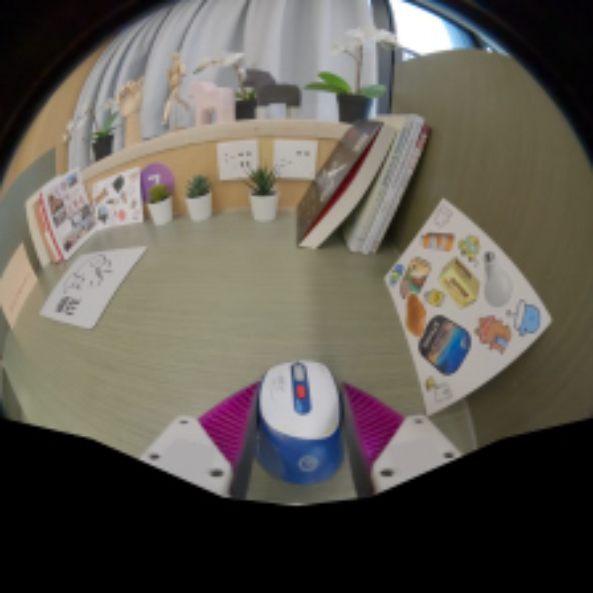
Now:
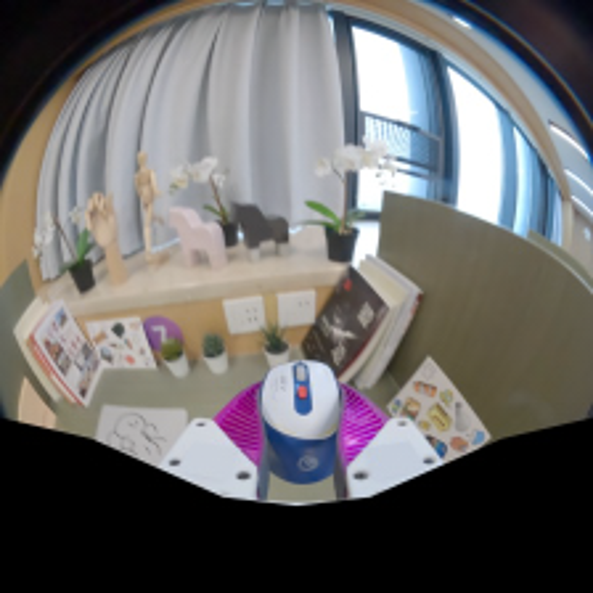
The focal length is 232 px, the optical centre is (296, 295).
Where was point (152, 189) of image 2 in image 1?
[180, 76]
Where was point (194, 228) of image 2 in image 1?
[208, 92]
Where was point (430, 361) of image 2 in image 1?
[444, 203]
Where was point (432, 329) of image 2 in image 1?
[445, 163]
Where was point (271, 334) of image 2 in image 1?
[259, 176]
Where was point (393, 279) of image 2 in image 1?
[398, 119]
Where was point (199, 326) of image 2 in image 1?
[191, 172]
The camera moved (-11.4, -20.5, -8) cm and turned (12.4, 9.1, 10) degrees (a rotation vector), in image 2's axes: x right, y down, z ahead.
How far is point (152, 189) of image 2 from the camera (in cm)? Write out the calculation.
In image 1: (180, 76)
Lens distortion: too large to triangulate
Depth by eye ≈ 47.9 cm
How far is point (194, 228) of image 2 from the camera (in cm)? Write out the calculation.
In image 1: (208, 92)
Lens distortion: too large to triangulate
Depth by eye ≈ 47.6 cm
